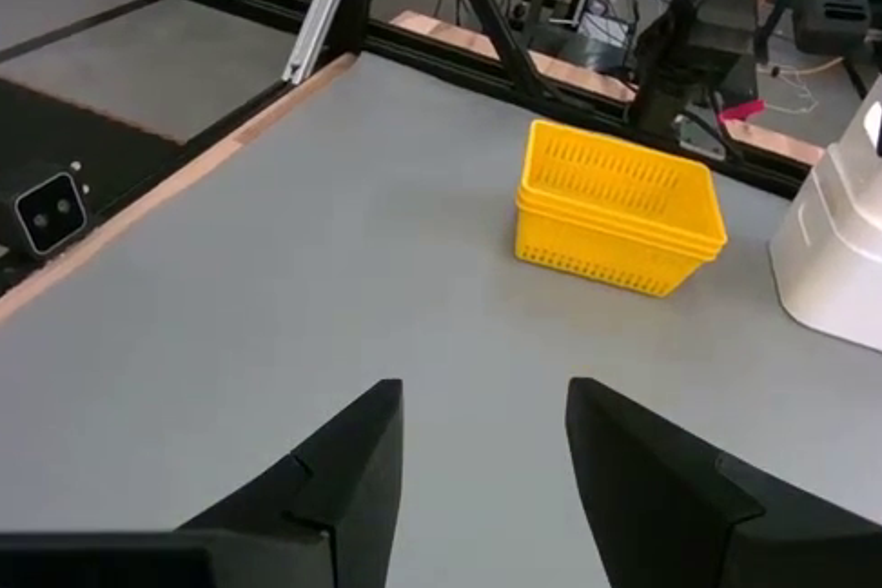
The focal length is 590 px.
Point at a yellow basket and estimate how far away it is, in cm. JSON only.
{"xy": [619, 216], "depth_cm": 41.1}
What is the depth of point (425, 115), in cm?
61.2
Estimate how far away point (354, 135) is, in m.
0.56
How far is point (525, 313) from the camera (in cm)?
42.8
